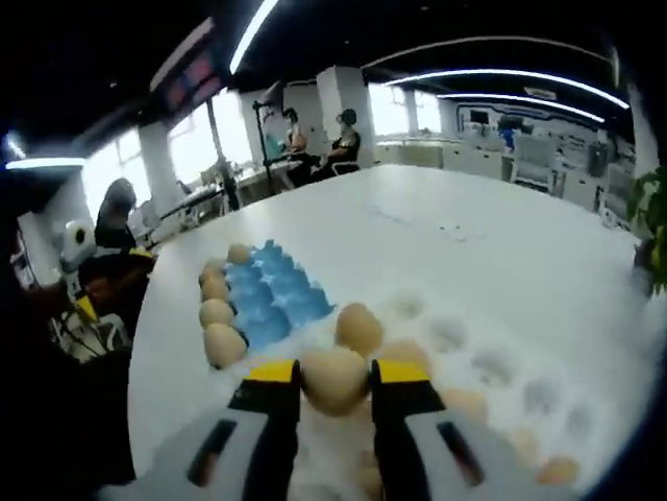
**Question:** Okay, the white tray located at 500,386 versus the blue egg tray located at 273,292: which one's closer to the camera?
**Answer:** The nearer one is the white tray.

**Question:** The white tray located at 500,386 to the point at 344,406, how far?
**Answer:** Approximately 11.7cm.

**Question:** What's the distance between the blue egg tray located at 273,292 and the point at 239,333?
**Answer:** ~6.9cm

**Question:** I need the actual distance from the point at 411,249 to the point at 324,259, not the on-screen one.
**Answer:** Best guess: 14.3cm.

